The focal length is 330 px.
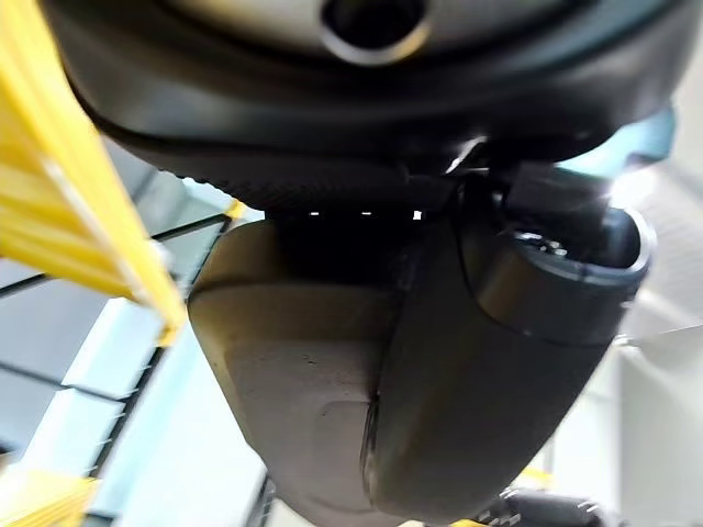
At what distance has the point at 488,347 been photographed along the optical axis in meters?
0.060

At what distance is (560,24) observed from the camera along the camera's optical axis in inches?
1.52

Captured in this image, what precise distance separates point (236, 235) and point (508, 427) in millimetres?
88

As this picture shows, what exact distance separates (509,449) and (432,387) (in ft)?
0.083

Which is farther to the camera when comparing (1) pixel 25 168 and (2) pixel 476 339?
(1) pixel 25 168

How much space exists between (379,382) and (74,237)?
56.1 centimetres

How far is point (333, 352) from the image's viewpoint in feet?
0.315

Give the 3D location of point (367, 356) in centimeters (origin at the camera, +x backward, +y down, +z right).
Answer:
(-9.5, 2.2, 0.0)

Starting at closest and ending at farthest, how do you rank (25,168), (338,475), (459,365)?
(459,365), (338,475), (25,168)

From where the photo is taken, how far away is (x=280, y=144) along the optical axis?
0.179ft

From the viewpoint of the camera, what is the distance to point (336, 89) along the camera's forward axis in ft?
0.150

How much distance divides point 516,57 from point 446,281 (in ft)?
0.116

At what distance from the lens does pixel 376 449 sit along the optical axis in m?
0.097

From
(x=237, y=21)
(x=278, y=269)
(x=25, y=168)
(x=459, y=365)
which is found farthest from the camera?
(x=25, y=168)

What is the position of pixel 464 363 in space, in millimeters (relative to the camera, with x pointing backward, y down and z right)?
(-64, 16, 19)

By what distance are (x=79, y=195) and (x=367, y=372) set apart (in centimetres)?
44.8

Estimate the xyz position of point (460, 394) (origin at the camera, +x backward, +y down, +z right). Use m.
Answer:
(-0.067, 0.023, 0.019)

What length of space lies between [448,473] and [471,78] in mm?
86

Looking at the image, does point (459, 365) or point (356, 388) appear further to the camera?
point (356, 388)

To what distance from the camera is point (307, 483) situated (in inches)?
5.23

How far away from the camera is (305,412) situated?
11.0 centimetres

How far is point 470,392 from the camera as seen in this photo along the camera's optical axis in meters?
0.067

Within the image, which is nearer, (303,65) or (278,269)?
(303,65)
